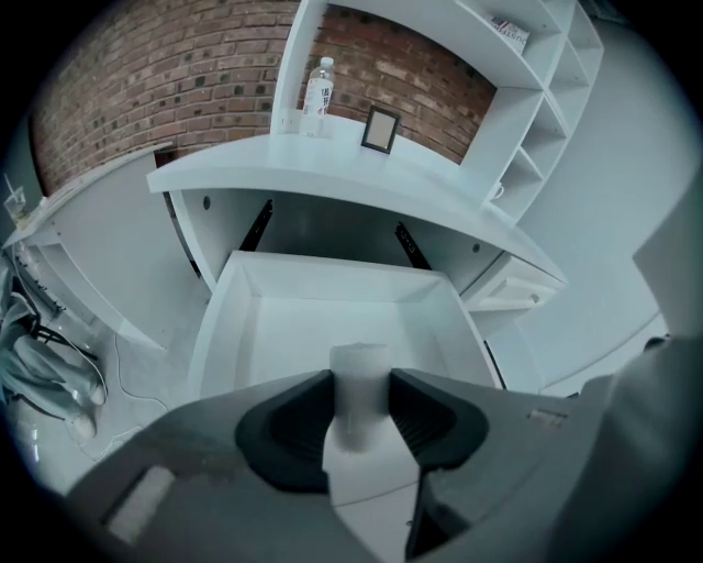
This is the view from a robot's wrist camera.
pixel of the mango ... not in the image
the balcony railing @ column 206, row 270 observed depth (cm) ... not in this picture
open drawer (x, y) ... column 308, row 320
lens-to-spot at pixel column 301, row 176 distance (cm) ... 9.3
